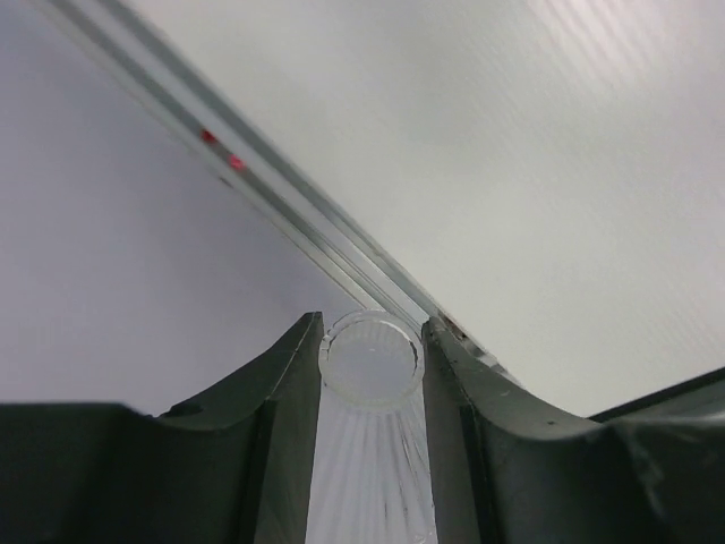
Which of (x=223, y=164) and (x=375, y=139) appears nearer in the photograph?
(x=375, y=139)

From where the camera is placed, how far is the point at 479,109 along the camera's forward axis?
185mm

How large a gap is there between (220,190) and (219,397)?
21.7cm

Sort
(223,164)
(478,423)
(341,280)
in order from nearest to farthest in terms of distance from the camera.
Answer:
1. (478,423)
2. (223,164)
3. (341,280)

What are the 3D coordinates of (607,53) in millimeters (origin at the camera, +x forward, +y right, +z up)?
(165, 90, 82)

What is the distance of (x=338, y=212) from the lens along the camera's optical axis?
229mm

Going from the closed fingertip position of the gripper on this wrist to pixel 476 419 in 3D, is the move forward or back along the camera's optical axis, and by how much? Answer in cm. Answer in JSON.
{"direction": "back", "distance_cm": 8.1}

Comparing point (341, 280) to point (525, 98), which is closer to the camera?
point (525, 98)

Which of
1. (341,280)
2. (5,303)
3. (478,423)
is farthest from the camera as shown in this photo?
(341,280)

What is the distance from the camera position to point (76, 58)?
0.248 m

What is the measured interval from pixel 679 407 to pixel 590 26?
0.212 meters

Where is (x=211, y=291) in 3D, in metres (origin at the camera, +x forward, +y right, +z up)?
(0.245, -0.087, -0.010)

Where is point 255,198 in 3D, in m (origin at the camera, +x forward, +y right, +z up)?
(0.280, -0.071, 0.047)

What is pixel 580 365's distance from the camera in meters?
0.245

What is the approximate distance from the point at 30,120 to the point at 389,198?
0.613 feet

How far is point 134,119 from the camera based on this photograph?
0.257 meters

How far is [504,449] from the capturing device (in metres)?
0.051

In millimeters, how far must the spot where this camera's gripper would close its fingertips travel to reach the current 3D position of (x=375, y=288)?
121

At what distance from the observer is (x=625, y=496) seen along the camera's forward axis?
0.108ft

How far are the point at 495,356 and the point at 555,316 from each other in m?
0.043

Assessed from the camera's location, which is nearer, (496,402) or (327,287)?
(496,402)

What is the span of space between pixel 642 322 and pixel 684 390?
5.7 centimetres

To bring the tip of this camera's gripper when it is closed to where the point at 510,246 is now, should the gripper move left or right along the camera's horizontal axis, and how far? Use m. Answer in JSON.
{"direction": "right", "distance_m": 0.068}

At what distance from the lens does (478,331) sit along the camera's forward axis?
0.248 meters

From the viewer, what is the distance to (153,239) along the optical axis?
0.239 metres

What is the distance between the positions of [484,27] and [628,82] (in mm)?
59

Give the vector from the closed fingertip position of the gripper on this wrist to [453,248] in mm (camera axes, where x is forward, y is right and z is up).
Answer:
(74, 42, 31)
